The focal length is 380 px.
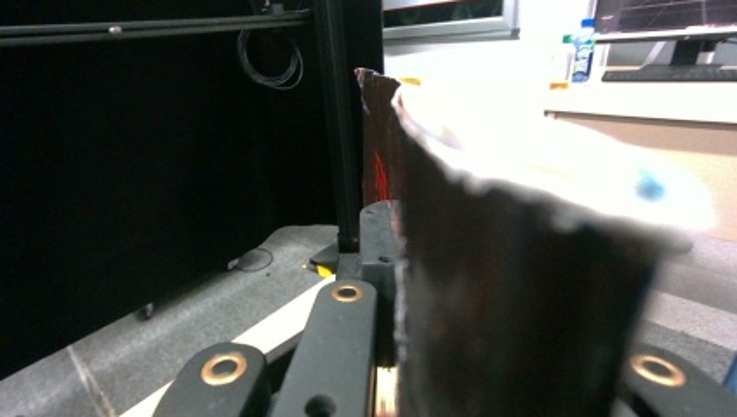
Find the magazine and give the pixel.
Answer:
[485,287]

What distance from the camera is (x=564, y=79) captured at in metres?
1.279

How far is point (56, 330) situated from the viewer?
3.862 feet

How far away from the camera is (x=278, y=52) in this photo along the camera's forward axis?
1.453 meters

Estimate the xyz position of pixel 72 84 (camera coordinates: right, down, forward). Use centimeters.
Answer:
(-79.8, -33.7, 101.3)

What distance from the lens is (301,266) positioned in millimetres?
1802

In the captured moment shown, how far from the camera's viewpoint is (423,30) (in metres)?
1.461

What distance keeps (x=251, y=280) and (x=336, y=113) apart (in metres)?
0.852

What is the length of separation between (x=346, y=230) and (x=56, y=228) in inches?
40.85

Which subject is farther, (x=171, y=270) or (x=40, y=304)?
(x=171, y=270)

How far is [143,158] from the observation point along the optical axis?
3.978ft

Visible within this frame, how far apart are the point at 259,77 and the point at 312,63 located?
0.219 meters

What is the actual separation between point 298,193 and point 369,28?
0.778m

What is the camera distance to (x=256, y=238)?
169.2 centimetres

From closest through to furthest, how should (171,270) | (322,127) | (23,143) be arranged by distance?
1. (23,143)
2. (171,270)
3. (322,127)

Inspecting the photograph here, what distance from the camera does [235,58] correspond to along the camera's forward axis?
1345mm

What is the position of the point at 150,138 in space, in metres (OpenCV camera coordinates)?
(-0.699, -0.227, 1.211)

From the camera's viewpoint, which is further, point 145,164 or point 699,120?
point 145,164
